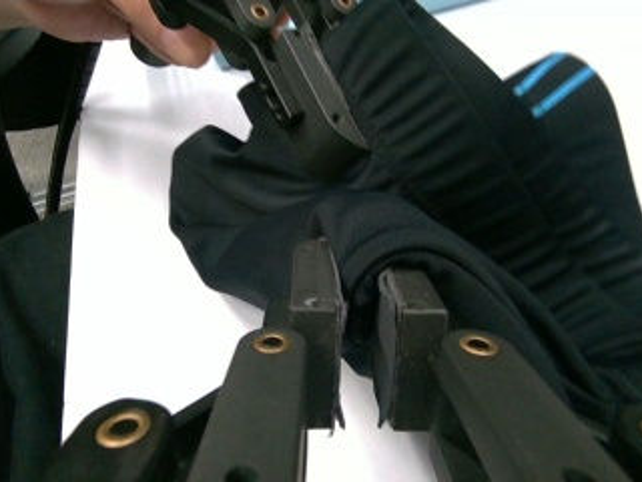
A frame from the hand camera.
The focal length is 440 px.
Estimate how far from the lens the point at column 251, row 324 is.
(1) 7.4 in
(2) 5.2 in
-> (1) 7.4 in
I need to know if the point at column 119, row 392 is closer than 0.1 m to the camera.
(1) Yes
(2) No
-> (2) No
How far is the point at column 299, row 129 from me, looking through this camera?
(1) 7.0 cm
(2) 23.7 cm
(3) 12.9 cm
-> (3) 12.9 cm
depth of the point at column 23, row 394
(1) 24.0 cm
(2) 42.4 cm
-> (1) 24.0 cm
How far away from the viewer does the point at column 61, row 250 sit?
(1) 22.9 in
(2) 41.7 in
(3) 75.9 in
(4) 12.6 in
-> (4) 12.6 in
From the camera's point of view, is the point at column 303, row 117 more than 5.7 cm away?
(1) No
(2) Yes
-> (2) Yes
